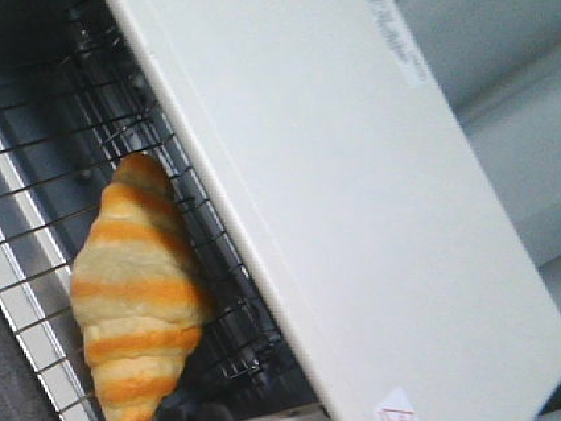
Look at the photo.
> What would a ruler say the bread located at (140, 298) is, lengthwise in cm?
12.4 cm
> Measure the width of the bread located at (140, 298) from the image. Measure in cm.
7.0 cm
